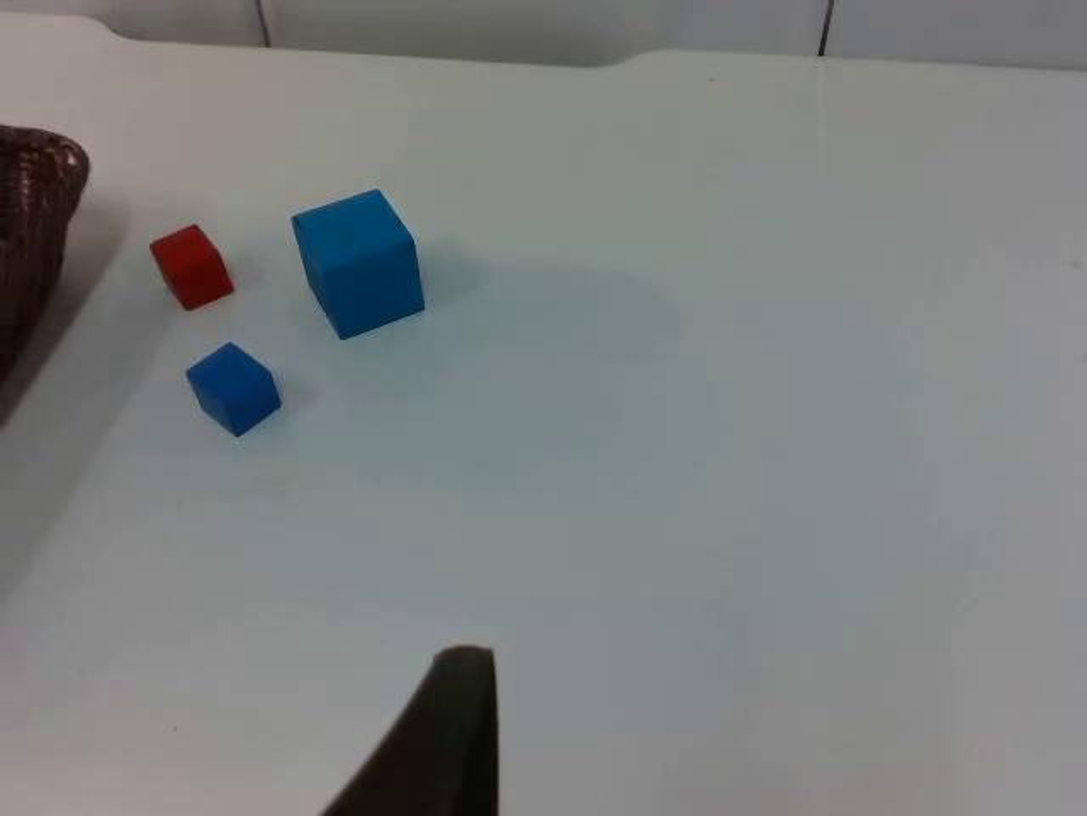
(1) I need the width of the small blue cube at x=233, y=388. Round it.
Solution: Probably around 0.04 metres.
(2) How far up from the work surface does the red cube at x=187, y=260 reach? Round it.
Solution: It stands 0.03 metres high.
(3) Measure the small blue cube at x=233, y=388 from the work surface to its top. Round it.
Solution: Its top is 0.03 metres up.
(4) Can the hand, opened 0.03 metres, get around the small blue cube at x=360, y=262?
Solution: Nope.
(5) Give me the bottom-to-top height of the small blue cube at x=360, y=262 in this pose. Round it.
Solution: It's 0.05 metres tall.
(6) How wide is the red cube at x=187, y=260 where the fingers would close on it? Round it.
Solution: Approximately 0.03 metres.
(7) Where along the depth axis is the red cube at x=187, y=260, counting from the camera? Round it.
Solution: It's about 0.55 metres away.
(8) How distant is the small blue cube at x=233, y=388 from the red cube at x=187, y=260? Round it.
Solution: Around 0.10 metres.
